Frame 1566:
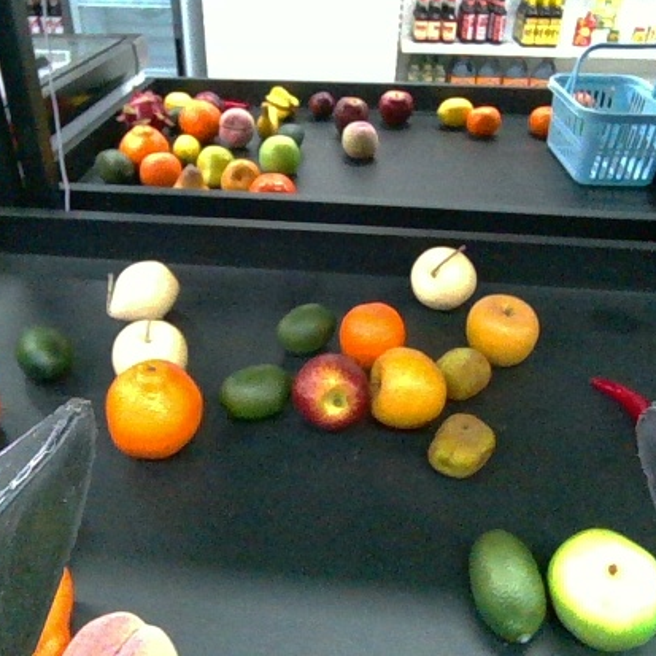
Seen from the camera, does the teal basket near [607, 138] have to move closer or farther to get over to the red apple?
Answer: closer
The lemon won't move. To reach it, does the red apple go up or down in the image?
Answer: up
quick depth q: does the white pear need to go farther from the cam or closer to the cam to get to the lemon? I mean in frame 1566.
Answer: farther
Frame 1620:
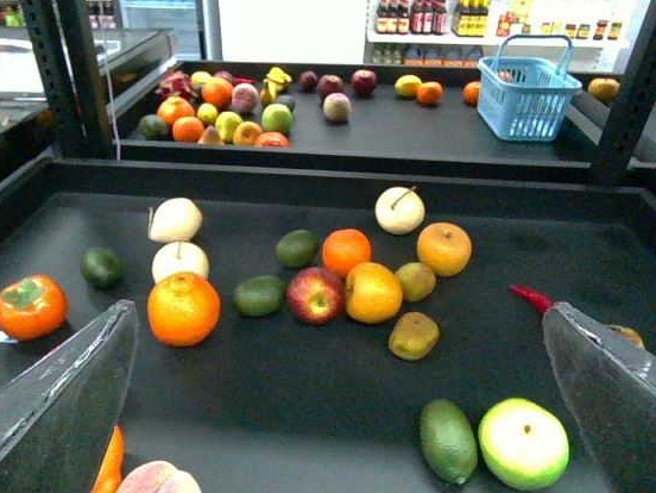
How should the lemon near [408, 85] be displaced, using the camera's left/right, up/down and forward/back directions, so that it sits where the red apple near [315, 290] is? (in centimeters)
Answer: left by 37.0, down by 56.5, back by 103.3
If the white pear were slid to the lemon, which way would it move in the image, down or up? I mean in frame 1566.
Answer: up
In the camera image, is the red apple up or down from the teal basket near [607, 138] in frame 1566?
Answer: down
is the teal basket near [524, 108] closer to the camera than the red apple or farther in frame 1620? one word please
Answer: farther
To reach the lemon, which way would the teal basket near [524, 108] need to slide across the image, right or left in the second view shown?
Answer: left
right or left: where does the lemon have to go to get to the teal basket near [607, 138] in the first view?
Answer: right
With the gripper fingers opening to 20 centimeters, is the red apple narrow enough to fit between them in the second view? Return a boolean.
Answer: true
